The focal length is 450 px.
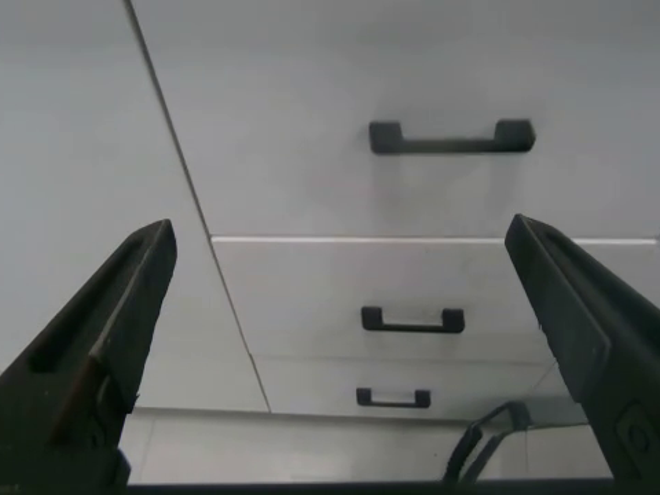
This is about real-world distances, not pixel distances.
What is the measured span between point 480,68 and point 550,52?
39mm

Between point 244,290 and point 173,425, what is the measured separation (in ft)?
1.61

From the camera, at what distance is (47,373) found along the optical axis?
3.08 inches

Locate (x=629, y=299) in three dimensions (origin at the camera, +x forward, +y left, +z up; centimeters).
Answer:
(9.5, -6.2, -1.1)

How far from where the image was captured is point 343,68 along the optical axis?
27.1 cm

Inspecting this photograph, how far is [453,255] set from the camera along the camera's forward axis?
1.324 ft

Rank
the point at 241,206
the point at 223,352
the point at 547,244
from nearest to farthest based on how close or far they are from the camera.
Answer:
1. the point at 547,244
2. the point at 241,206
3. the point at 223,352

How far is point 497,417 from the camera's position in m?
0.71

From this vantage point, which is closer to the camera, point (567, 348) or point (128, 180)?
point (567, 348)

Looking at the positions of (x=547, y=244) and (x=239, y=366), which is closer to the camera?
(x=547, y=244)

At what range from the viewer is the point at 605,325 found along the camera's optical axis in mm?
90

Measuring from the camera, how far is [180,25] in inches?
9.80

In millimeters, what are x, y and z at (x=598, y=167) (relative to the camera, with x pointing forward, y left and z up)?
(329, -192, 58)

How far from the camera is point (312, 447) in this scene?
780mm

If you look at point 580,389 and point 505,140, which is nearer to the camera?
point 580,389

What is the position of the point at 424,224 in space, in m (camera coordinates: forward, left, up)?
(0.375, -0.077, 0.018)

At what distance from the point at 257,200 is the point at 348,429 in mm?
577

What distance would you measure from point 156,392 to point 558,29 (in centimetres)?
65.1

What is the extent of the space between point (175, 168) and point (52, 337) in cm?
26.5

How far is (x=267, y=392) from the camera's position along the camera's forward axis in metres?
0.65

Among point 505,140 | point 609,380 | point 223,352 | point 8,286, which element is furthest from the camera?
point 223,352

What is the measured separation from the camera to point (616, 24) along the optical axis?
0.25 meters

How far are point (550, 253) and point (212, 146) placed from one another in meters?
0.26
